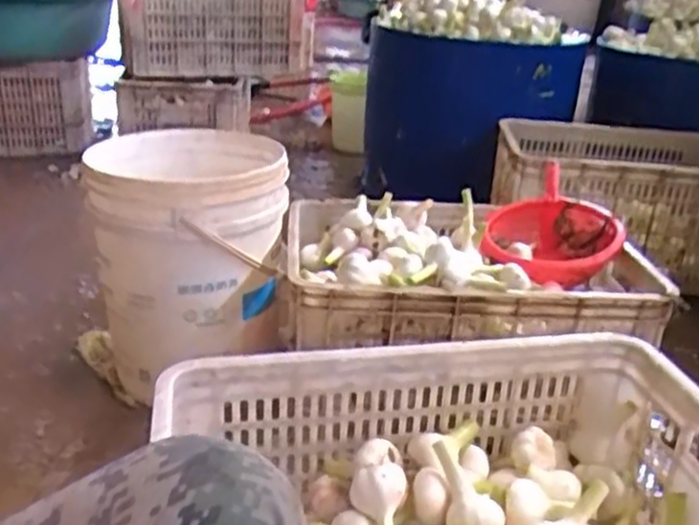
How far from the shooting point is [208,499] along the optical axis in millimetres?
350

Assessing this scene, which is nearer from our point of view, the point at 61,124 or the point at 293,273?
the point at 293,273

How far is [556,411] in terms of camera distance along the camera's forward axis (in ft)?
2.841

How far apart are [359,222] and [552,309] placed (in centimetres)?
33.4

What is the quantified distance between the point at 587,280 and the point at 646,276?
3.43 inches

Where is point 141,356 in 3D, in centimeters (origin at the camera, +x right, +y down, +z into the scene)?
(-31.8, 14.4, 113.6)

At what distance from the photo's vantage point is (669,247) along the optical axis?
5.698 feet

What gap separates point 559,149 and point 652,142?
0.266 meters

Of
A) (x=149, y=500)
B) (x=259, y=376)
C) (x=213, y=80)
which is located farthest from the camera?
(x=213, y=80)

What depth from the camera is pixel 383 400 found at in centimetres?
81.3

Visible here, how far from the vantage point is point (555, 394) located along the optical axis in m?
0.859

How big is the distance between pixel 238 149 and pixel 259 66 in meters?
1.273

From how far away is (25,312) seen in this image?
1.474 metres

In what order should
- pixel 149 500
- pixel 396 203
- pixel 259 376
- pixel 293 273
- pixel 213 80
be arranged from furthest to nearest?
pixel 213 80 > pixel 396 203 > pixel 293 273 > pixel 259 376 > pixel 149 500

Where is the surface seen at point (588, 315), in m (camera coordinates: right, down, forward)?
(0.320, 0.071, 0.996)

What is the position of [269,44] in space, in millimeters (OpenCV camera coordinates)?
(-261, -712, 2432)

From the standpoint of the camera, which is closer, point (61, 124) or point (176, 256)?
point (176, 256)

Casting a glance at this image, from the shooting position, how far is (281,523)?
14.23 inches

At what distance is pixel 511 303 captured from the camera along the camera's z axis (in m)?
0.987

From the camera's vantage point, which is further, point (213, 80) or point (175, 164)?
point (213, 80)

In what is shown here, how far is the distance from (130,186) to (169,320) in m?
0.208

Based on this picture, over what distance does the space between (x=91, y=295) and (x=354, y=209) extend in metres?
0.660

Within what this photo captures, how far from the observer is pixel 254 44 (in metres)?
2.395
